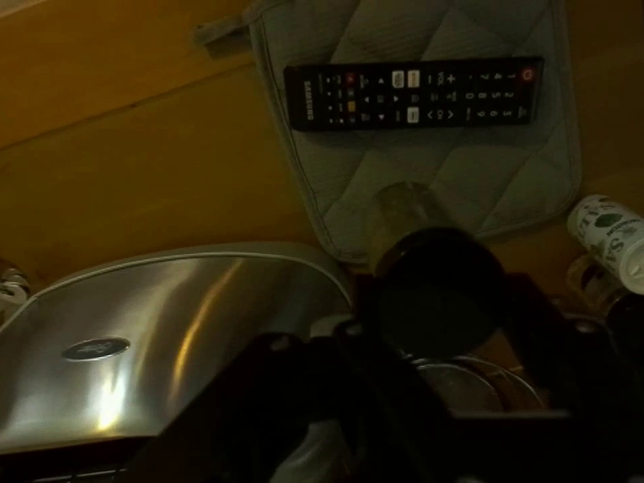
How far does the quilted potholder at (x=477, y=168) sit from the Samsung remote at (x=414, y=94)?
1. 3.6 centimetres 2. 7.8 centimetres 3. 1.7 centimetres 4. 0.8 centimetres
2
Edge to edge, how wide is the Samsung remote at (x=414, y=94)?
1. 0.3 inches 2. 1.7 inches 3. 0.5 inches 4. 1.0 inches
2
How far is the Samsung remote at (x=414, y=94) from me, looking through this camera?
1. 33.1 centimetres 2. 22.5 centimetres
1
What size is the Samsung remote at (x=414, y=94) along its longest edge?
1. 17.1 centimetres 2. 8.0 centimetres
1
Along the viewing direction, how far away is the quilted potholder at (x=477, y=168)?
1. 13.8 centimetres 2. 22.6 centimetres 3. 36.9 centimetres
3
